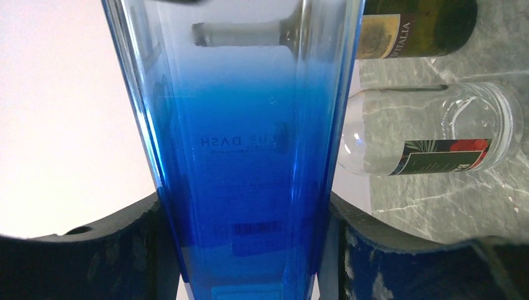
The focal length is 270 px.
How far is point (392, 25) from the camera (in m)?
0.282
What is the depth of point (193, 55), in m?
0.076
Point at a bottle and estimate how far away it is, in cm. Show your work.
Position in the image: (440, 128)
Edge pixels: (427, 86), (432, 172)
Size in pixels = √((432 - 427)² + (172 - 86)²) = 86 px
True size ≈ 8.3 cm
Distance from the camera = focal length × true size / size in pixels = 270 × 8.3 / 86 = 26.1 cm
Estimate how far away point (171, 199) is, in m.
0.098
